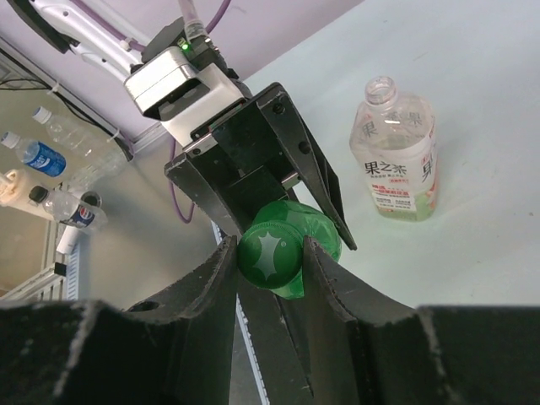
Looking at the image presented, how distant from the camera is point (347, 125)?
1.931 feet

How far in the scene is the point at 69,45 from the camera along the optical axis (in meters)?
0.422

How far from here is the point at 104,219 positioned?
73.7 centimetres

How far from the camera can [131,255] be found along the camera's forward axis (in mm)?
669

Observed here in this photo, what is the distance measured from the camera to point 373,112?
0.314 metres

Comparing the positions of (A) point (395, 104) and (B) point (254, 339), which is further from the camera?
(B) point (254, 339)

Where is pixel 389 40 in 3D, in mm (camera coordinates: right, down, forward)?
(227, -321, 641)

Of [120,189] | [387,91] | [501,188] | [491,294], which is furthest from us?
[120,189]

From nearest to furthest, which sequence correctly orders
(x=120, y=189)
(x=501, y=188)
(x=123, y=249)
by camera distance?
(x=501, y=188), (x=123, y=249), (x=120, y=189)

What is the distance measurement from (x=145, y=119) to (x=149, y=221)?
0.301 m

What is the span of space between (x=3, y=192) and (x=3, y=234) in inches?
13.24

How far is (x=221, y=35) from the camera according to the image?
0.744 metres

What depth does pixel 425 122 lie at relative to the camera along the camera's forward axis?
31.6 cm

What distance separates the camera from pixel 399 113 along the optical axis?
12.24 inches

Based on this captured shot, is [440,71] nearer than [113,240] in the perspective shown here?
Yes

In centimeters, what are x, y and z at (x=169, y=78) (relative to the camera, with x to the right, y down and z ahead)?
(-6.2, -7.4, 19.4)

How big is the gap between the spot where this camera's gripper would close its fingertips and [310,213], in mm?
62

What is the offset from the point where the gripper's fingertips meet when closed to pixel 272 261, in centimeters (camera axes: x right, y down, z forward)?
(0.1, 0.7, -1.3)

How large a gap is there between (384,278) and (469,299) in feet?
0.329

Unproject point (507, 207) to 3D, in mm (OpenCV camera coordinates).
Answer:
(296, 3, 413)

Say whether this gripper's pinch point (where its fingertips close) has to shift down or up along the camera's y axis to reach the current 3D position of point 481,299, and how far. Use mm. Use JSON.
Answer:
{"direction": "down", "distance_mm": 94}

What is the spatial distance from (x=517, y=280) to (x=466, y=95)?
0.294m

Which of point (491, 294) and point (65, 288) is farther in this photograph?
point (65, 288)

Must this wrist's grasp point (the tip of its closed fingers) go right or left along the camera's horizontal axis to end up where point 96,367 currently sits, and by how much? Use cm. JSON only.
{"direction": "left", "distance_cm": 1.6}

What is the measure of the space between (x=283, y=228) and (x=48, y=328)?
0.370 ft

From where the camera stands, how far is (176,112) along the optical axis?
23.4cm

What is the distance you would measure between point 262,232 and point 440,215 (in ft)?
1.254
